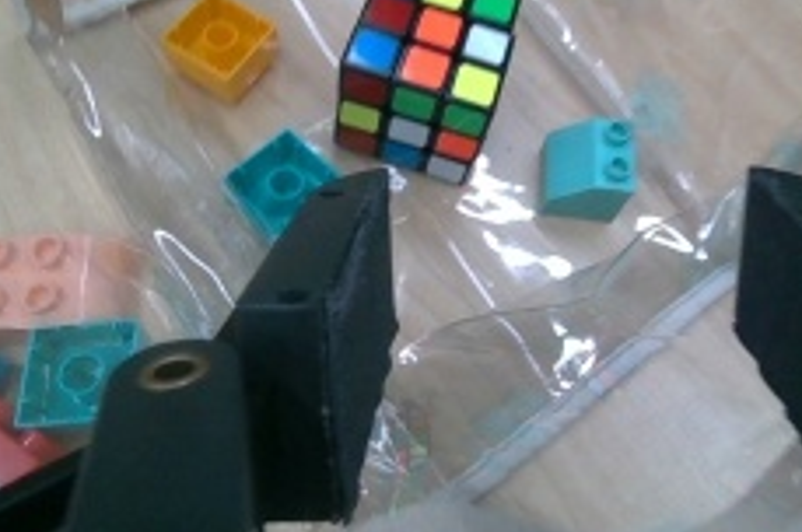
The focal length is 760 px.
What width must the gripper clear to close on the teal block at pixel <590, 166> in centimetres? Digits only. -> 3.7
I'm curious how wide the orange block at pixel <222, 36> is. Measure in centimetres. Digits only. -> 3.7
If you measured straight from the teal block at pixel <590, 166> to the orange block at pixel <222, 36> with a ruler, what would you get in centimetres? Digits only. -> 15.4
